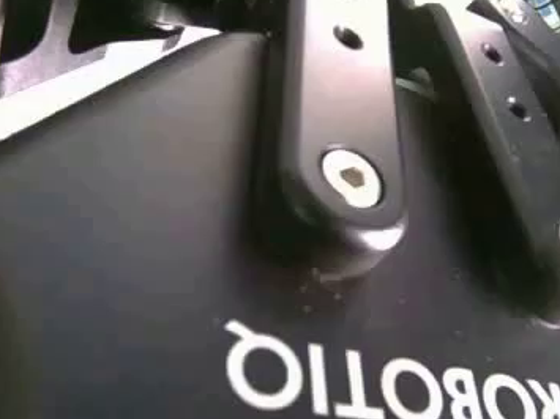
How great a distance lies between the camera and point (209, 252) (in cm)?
7.1

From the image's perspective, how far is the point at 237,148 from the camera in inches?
3.24

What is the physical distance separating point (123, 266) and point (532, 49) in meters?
0.102

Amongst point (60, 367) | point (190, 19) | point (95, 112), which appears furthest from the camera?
point (190, 19)

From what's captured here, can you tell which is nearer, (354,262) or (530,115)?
(354,262)

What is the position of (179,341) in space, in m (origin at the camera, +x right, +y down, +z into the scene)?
(-0.010, 0.013, 0.062)

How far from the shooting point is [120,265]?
0.065 m

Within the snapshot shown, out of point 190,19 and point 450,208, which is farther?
point 190,19

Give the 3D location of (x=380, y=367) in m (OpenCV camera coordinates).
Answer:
(0.011, 0.018, 0.069)

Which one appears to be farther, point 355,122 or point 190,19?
point 190,19

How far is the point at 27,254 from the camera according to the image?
0.063m

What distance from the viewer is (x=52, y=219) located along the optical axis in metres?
0.066

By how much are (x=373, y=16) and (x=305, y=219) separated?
49 mm

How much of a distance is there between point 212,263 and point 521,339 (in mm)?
42

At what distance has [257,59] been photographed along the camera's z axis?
96mm

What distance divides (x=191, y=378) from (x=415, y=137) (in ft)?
0.185

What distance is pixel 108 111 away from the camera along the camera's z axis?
0.079m

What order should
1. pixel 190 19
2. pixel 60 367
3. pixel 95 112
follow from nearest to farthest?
pixel 60 367 < pixel 95 112 < pixel 190 19

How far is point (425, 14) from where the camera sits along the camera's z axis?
0.389ft

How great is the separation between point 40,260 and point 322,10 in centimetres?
6.0

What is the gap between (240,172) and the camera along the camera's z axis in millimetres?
80

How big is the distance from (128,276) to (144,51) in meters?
0.080

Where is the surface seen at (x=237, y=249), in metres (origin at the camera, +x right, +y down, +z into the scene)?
(-0.005, 0.005, 0.072)
